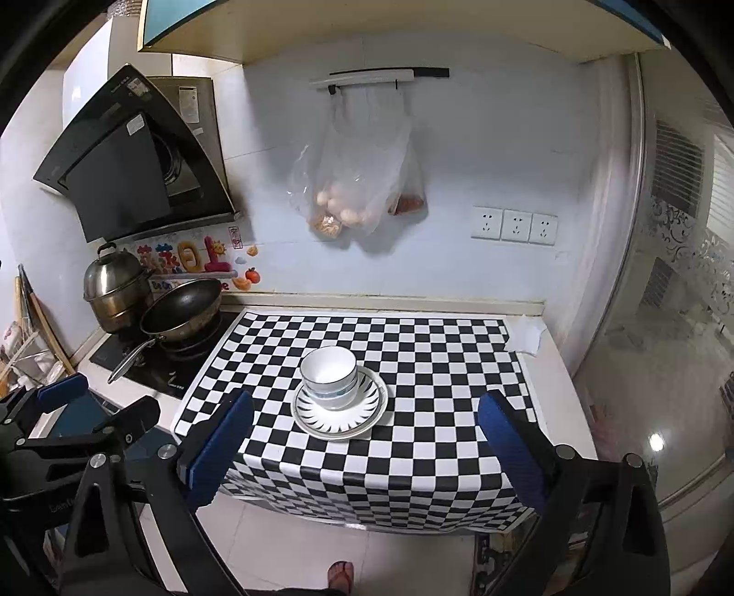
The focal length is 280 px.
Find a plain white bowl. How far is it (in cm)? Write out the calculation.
Pixel: (327, 369)
Opposite edges: (302, 376), (356, 363)
Apparent span = sqrt((356 - 302)^2 + (376 - 363)^2) = 56 px
Actual span ≈ 10.5 cm
Depth = focal length * actual span / apparent span = 280 * 10.5 / 56 = 52.5 cm
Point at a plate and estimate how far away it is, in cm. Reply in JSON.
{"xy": [330, 425], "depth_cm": 50.7}
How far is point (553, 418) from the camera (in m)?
0.473
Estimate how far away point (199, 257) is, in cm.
87.5
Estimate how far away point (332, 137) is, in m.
0.560
